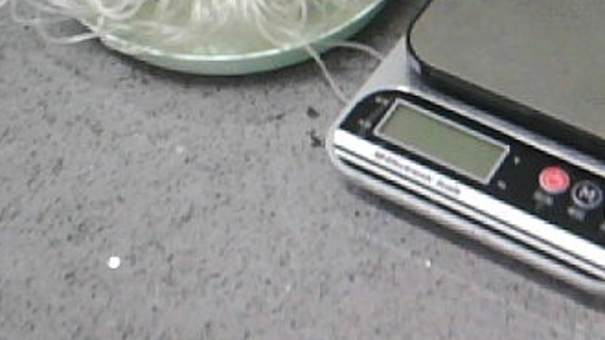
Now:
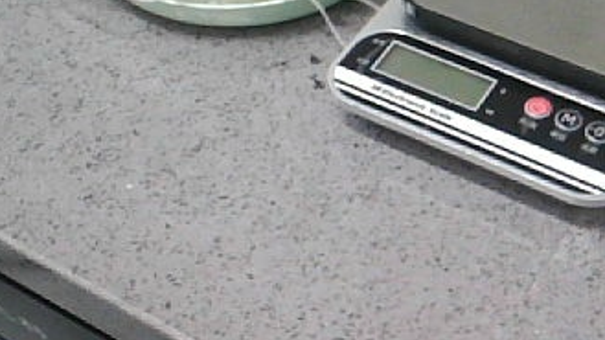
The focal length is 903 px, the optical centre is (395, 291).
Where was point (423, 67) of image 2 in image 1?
[430, 130]
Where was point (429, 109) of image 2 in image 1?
[436, 181]
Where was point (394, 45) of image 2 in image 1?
[398, 104]
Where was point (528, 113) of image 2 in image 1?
[543, 186]
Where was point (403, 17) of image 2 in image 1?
[408, 72]
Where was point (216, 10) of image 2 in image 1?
[204, 61]
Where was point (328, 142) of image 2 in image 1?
[327, 210]
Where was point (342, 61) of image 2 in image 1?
[343, 123]
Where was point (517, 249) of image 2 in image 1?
[531, 336]
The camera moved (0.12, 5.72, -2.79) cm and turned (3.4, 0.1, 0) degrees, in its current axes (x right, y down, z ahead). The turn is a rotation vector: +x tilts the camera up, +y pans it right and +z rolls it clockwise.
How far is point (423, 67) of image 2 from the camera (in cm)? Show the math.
Match in image 1: (430, 130)
Lens distortion: small
Without the rotation = (430, 130) rotated by (-3.4, -0.1, 0) degrees = (428, 185)
Disparity in y = 185 - 67 = 118 px
Pixels from centre = 185 - 291 = -106 px
Depth = (focal length * move down - pixels from centre * move ahead) / disparity = (903 * 5.72 - (-106) * (-2.79)) / 118 = (5165.16 - 295.74) / 118 = 4869.42 / 118 = 41.3 cm
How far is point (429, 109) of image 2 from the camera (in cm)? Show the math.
Match in image 1: (436, 181)
Lens distortion: small
Without the rotation = (436, 181) rotated by (-3.4, -0.1, 0) degrees = (434, 235)
Disparity in y = 235 - 109 = 126 px
Pixels from centre = 235 - 291 = -56 px
Depth = (focal length * move down - pixels from centre * move ahead) / disparity = (903 * 5.72 - (-56) * (-2.79)) / 126 = (5165.16 - 156.24) / 126 = 5008.92 / 126 = 39.8 cm
